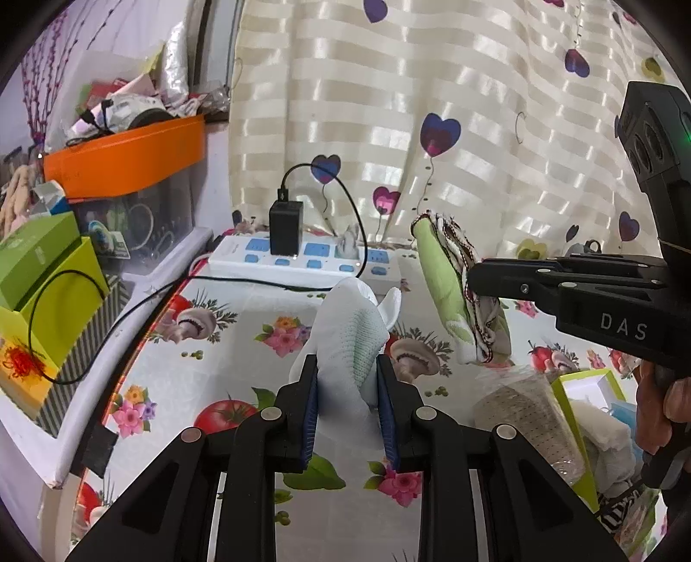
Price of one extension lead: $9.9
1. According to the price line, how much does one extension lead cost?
One extension lead costs $9.9.
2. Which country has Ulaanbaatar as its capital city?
Ulaanbaatar is the capital of Mongolia.
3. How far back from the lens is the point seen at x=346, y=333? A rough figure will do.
about 10 cm
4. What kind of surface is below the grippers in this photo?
A table with a patterned cloth
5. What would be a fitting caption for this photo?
A black gripper holds a white cloth item over a cluttered table while a second gripper holds a green and white cloth item.
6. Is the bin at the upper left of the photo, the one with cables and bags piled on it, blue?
No, that bin is orange.
